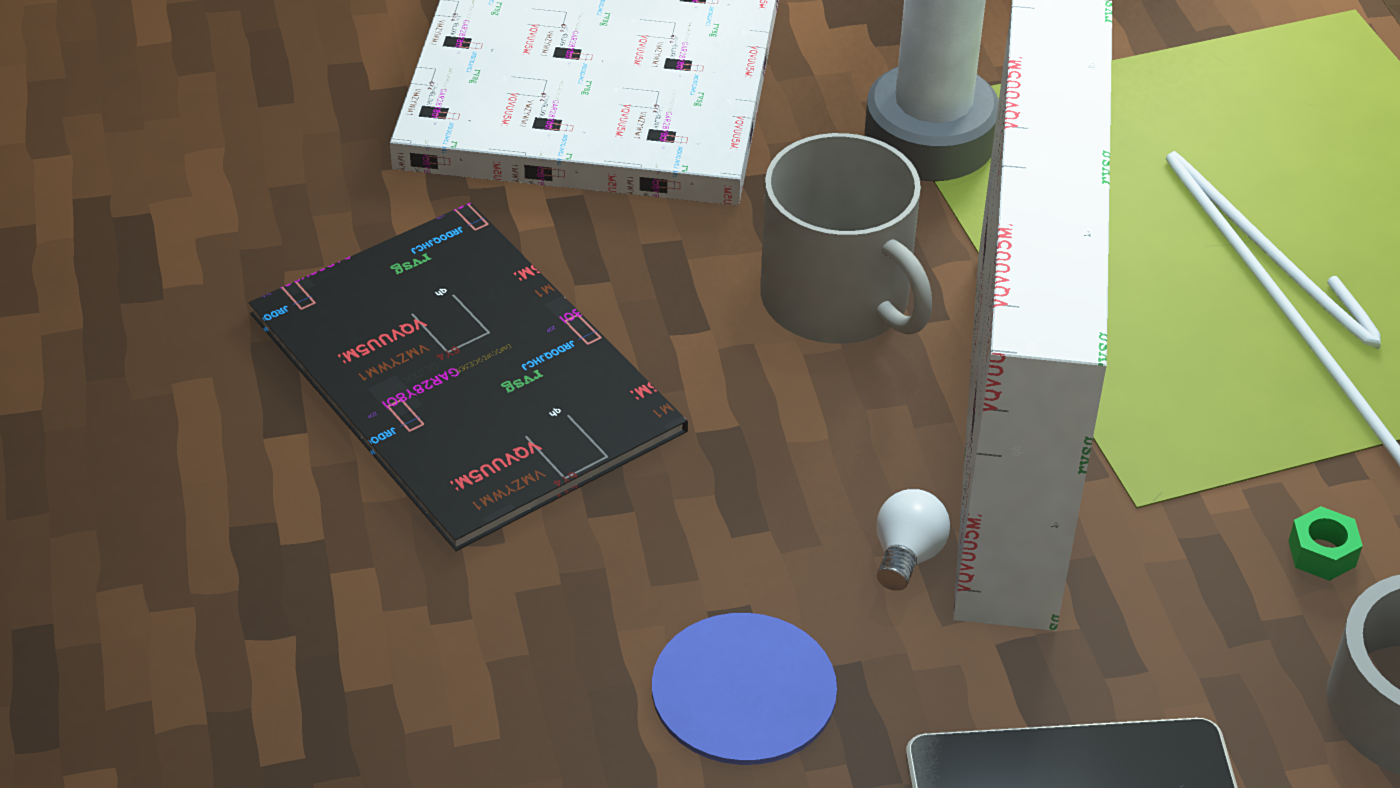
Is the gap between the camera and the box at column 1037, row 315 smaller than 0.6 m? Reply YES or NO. NO
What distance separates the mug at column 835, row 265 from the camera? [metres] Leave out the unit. 1.38
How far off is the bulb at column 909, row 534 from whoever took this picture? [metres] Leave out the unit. 1.28
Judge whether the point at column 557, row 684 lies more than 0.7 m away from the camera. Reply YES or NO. YES
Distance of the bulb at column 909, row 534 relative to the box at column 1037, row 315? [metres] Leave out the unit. 0.17
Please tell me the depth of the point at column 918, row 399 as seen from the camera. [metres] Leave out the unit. 1.39
